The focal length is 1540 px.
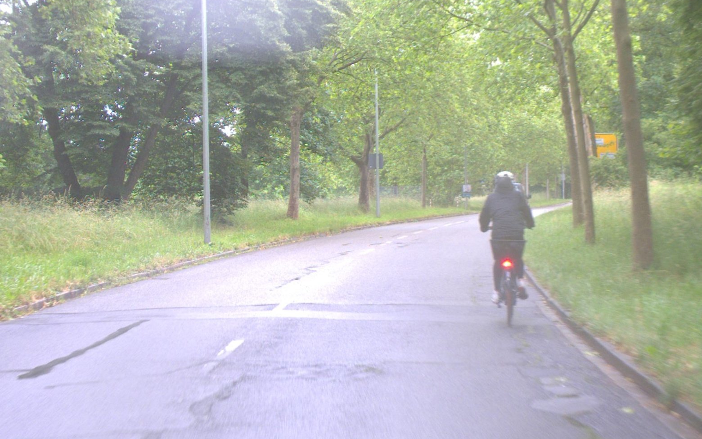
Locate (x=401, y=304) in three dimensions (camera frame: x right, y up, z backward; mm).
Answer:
(683, -1144, -20865)

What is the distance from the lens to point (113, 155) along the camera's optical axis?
48.3 m

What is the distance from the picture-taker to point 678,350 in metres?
12.8

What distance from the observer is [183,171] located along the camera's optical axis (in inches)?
2198

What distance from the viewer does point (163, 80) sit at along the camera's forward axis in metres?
52.7

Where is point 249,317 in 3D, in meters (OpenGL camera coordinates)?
(-1.28, -1.22, -19.45)

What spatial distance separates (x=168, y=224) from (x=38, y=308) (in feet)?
80.2

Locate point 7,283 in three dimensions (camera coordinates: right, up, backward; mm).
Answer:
(-5057, -936, -22733)

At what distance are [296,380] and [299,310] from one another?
7150 mm

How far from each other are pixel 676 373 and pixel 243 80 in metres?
38.0

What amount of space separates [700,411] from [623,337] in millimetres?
4452

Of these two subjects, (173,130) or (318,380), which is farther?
(173,130)

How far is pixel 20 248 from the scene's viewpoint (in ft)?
103

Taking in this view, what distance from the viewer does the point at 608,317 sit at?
16.3 metres

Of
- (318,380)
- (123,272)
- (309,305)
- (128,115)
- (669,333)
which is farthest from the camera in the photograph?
(128,115)

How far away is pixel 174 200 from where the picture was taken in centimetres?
5627

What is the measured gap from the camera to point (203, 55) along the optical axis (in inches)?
1928

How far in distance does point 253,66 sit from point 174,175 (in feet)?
27.6

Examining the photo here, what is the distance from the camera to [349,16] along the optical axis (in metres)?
51.2

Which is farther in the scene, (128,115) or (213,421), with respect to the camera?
(128,115)

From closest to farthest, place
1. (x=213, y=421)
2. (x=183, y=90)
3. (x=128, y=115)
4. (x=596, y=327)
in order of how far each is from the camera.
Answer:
(x=213, y=421) < (x=596, y=327) < (x=128, y=115) < (x=183, y=90)

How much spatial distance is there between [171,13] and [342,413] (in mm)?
38690

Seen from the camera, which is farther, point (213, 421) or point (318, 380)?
point (318, 380)
